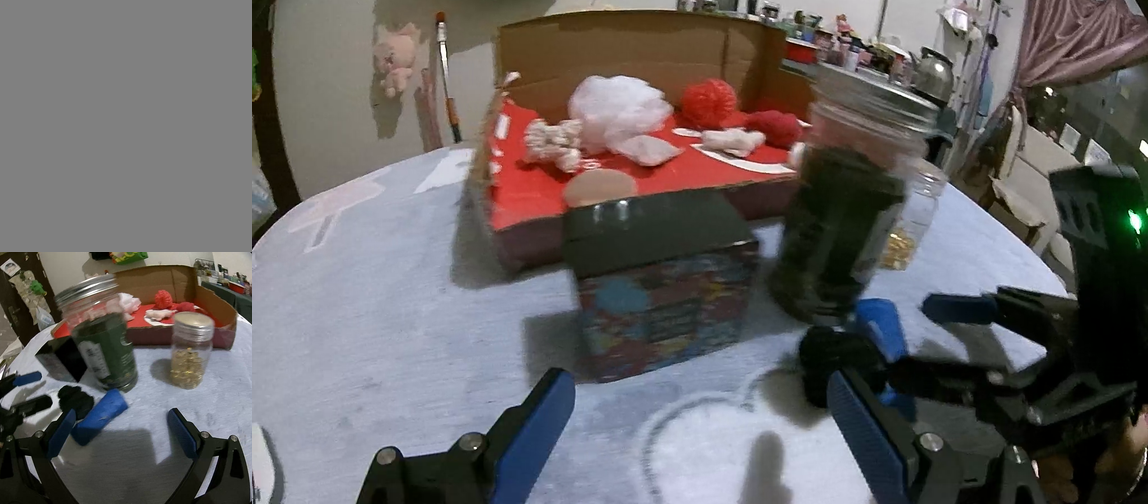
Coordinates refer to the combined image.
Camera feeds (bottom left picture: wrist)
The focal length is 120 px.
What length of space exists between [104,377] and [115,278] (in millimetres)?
377

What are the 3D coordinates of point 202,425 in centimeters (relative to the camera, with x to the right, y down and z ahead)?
(7.7, 4.8, 9.6)

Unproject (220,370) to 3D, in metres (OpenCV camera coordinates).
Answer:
(0.132, -0.010, 0.128)

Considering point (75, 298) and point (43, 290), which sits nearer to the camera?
point (75, 298)

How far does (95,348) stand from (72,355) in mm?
84

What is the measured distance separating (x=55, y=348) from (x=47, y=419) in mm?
103

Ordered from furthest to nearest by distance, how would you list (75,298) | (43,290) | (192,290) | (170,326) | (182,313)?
(43,290) > (192,290) > (170,326) > (182,313) > (75,298)

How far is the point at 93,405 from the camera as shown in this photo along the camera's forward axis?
0.13 metres

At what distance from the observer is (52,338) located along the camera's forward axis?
0.37 m

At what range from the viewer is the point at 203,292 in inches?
7.93

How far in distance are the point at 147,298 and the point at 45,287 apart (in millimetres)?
1607

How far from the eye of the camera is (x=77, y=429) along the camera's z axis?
111 millimetres

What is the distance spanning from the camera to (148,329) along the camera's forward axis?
6.22 inches

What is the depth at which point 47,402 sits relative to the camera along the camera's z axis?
0.11 meters

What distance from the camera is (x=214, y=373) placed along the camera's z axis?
12.9 cm

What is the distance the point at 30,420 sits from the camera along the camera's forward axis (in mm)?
146

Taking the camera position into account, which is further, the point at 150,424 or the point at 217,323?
the point at 217,323

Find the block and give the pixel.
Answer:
(101, 416)
